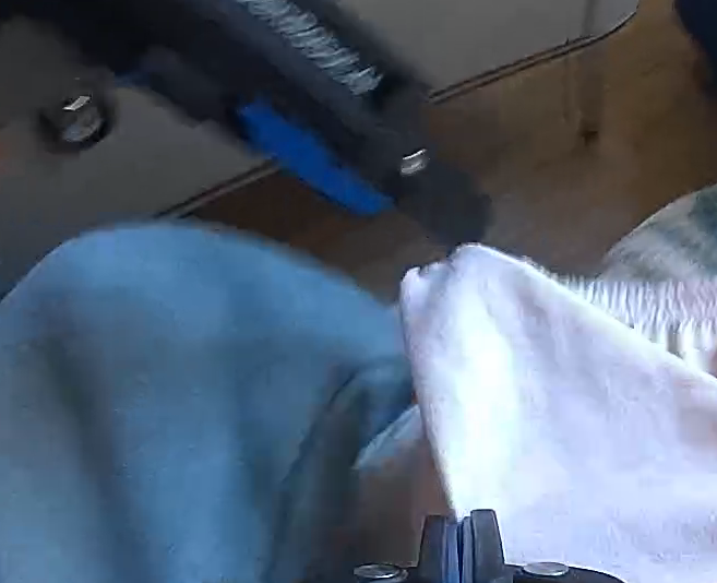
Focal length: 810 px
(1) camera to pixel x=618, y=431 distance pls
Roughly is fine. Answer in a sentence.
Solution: Relative to the camera, pixel x=618, y=431 sits at a depth of 15cm.
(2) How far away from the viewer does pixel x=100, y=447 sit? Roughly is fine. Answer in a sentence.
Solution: The distance between the camera and pixel x=100, y=447 comes out to 19cm.
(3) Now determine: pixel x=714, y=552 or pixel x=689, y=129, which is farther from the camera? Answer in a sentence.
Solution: Between pixel x=714, y=552 and pixel x=689, y=129, the more distant from the lens is pixel x=689, y=129.
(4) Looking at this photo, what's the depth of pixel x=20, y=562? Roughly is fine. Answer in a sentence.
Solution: The distance between the camera and pixel x=20, y=562 comes out to 17cm.
